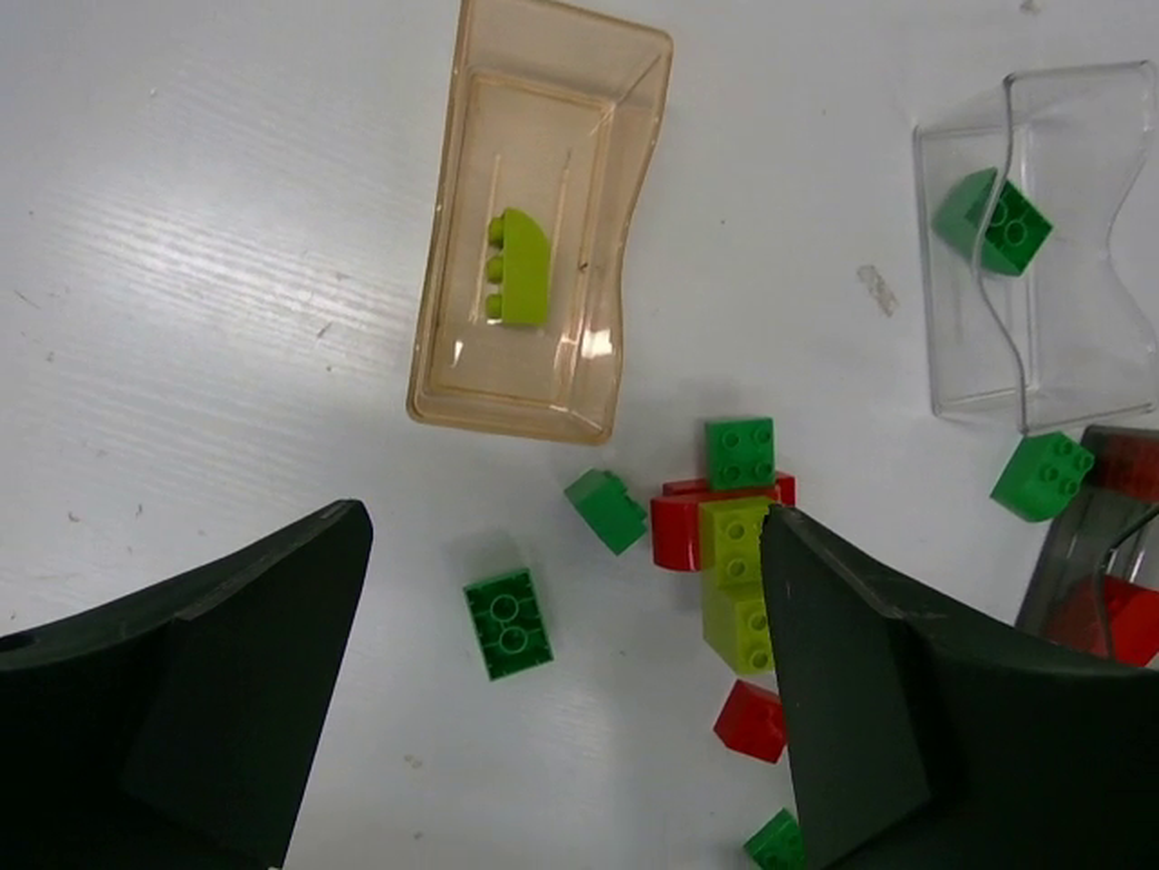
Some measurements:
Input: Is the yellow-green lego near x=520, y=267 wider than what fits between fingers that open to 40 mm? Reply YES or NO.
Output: NO
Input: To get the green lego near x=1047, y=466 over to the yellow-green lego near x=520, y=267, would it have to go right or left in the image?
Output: Left
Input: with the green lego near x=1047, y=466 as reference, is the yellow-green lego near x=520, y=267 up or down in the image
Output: Up
